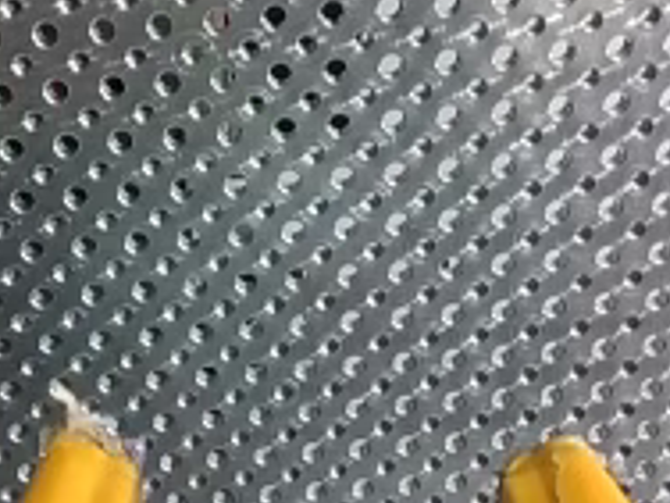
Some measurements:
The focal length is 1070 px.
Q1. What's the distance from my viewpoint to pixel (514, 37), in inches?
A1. 15.1 inches

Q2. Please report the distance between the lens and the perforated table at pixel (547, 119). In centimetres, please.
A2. 39.6 centimetres

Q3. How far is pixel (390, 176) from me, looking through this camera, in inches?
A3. 15.9 inches

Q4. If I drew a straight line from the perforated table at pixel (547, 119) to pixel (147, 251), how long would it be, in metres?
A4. 0.157 metres

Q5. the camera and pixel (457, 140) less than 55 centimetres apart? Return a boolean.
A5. true

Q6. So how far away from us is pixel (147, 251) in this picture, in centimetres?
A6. 40.9 centimetres

